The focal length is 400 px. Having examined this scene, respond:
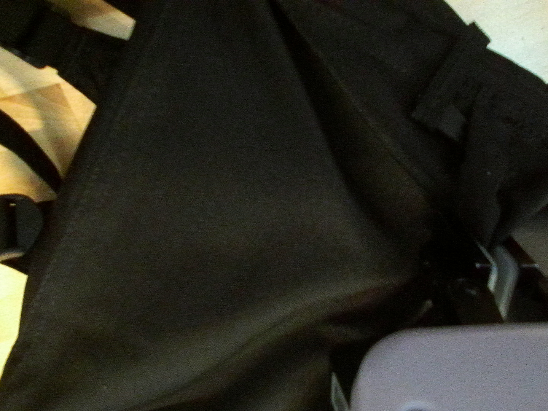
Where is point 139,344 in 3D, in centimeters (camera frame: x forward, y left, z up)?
(20.0, 6.5, -6.8)

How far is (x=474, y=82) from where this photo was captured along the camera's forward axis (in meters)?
0.175

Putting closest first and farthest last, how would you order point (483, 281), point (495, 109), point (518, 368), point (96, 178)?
point (518, 368)
point (483, 281)
point (495, 109)
point (96, 178)

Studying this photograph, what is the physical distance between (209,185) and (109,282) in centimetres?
6.7

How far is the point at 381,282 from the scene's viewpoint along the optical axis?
0.188 m

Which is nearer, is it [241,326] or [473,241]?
[473,241]

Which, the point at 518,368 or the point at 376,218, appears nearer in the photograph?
the point at 518,368

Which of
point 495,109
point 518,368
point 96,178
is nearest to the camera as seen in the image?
point 518,368

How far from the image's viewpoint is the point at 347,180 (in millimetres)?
192

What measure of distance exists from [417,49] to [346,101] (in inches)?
1.58

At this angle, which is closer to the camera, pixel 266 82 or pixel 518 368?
pixel 518 368

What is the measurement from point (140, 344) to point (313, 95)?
14.7 centimetres

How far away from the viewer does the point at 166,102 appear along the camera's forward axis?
0.644 feet

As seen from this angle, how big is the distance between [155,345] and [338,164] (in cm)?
12.5

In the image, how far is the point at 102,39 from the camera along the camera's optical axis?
237 millimetres

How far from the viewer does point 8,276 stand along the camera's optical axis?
0.270 m

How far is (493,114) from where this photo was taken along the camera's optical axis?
17.0 centimetres

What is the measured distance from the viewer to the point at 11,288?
0.272 metres

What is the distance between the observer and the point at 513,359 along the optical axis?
0.070 metres

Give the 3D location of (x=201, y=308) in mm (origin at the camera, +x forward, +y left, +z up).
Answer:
(197, 35, -50)

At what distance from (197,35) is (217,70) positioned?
1.9 centimetres

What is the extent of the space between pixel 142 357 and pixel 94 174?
91 millimetres

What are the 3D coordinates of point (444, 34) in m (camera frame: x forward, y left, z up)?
(0.182, -0.079, 0.080)
